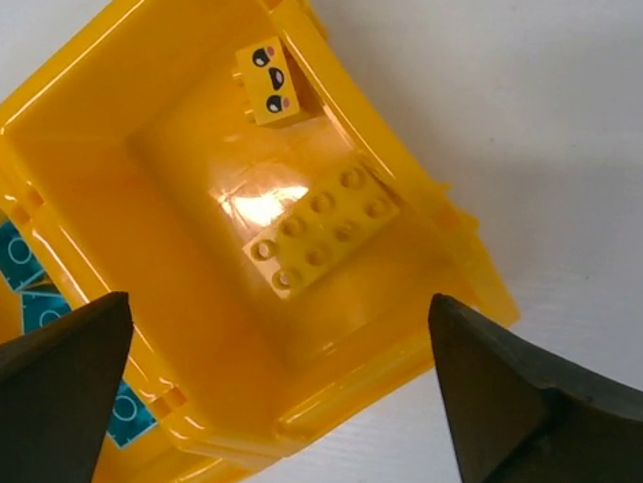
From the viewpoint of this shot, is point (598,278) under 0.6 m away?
Yes.

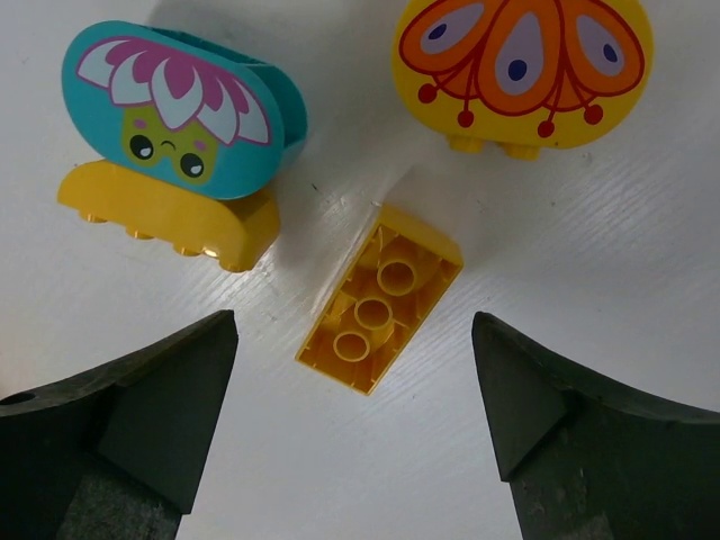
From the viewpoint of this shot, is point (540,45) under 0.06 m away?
No.

